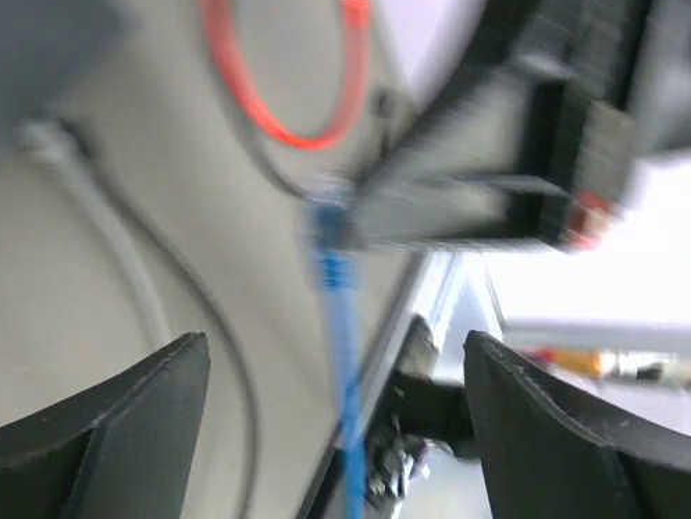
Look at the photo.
Prompt: how far away is point column 549, row 494 from the camera in this shot
a: 7 in b: 3 in c: 14 in
Response: b

Prompt: Out of point column 241, row 128 and point column 403, row 464, which is closer in?
a: point column 403, row 464 b: point column 241, row 128
Response: b

Prompt: Does point column 312, row 157 sit beyond the 7 in mark from the camera?
a: Yes b: No
Response: a

